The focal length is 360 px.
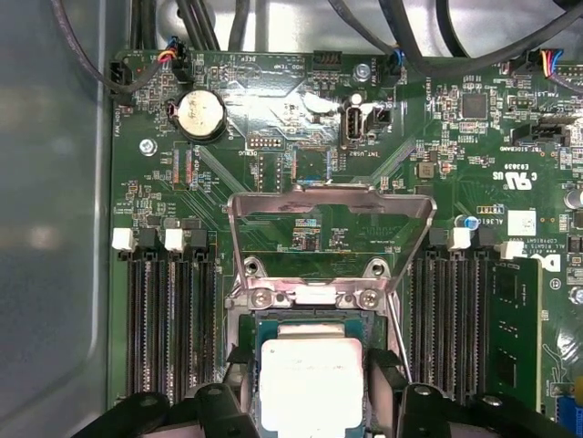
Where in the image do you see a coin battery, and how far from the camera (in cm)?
[199, 115], 15.5 cm

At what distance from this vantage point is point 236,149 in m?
0.161

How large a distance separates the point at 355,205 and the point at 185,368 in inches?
4.09

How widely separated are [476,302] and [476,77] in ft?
0.336

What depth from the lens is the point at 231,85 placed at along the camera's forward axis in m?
0.162

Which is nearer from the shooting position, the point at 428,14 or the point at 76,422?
the point at 76,422

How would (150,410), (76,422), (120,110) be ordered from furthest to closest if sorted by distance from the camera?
1. (120,110)
2. (76,422)
3. (150,410)

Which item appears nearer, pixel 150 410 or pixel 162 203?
pixel 150 410

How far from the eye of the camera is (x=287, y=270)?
16.1 centimetres

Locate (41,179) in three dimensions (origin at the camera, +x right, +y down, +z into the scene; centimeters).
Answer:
(-8.1, -1.5, 11.7)

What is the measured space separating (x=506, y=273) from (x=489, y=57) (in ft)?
0.307

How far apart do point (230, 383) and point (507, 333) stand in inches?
4.39

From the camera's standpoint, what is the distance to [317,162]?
16.2 centimetres

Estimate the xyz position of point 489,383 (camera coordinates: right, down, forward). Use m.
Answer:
(0.087, 0.069, 0.156)

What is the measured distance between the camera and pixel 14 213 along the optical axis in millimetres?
105

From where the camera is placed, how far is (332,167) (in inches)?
6.39

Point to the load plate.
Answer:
(327, 196)

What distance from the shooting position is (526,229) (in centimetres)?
16.4

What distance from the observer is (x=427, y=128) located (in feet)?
0.537

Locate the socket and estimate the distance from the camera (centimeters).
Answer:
(310, 296), 15.6 centimeters
